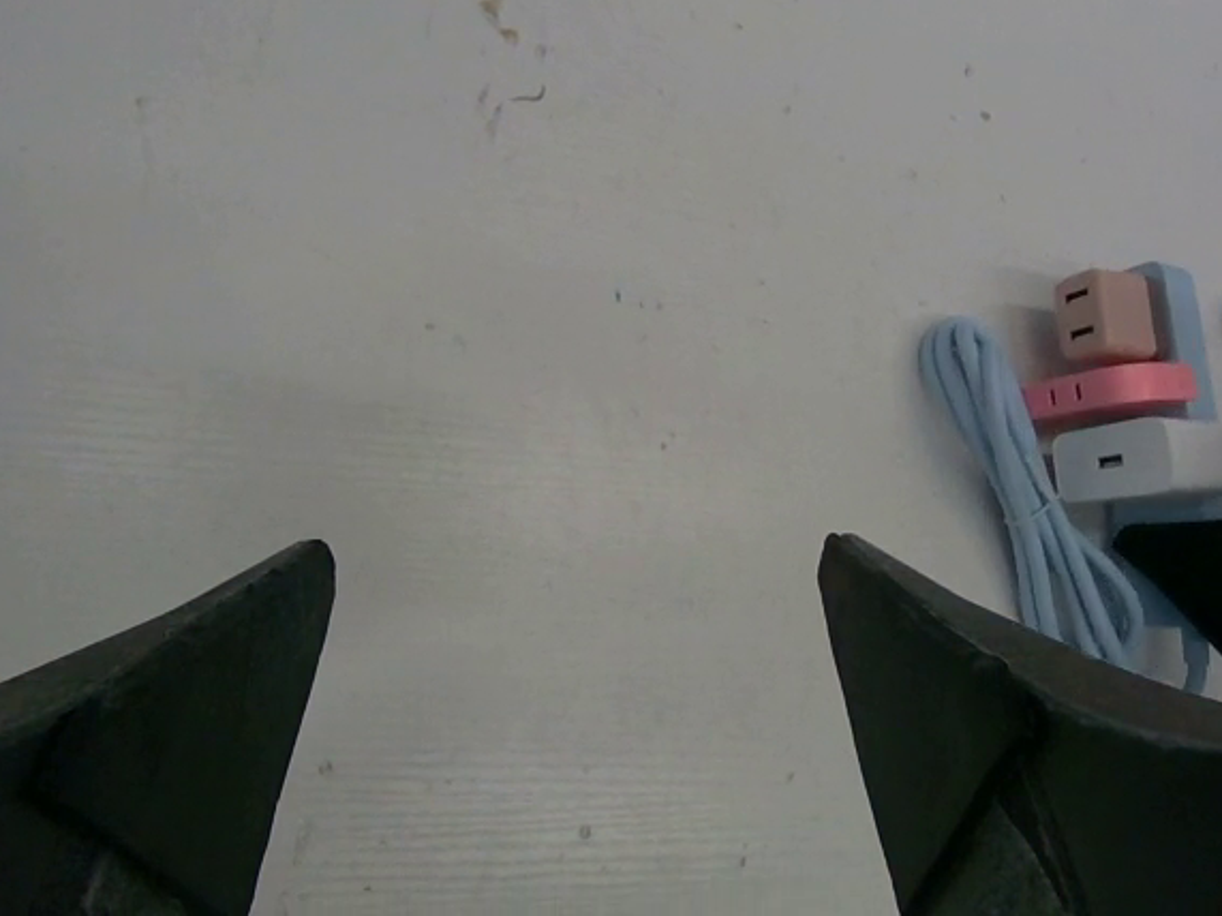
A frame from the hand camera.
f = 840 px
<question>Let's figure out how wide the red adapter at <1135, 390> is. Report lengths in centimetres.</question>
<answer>approx. 2.3 cm</answer>
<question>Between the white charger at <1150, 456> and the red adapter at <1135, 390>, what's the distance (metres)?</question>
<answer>approx. 0.030 m</answer>
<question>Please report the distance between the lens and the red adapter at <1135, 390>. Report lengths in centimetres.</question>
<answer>approx. 35.5 cm</answer>
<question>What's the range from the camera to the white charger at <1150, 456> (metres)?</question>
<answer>approx. 0.344 m</answer>
